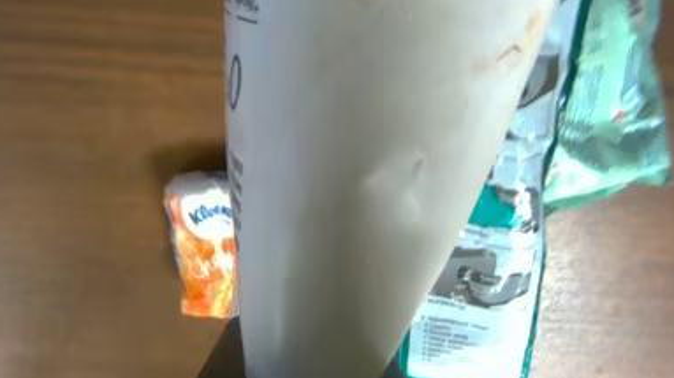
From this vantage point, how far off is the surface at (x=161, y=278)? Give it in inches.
13 inches.
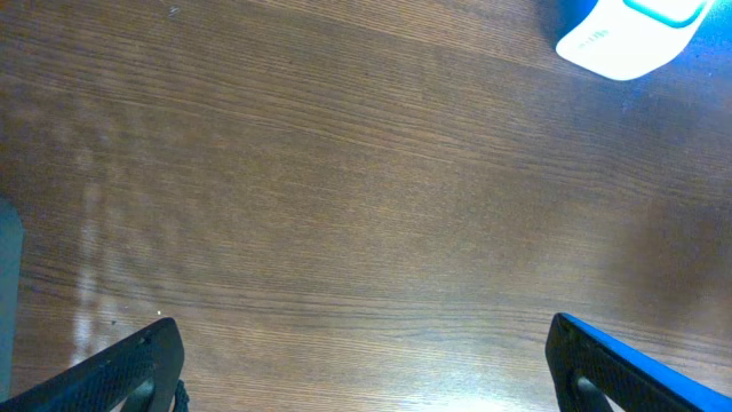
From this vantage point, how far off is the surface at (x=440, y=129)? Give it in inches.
14 inches.
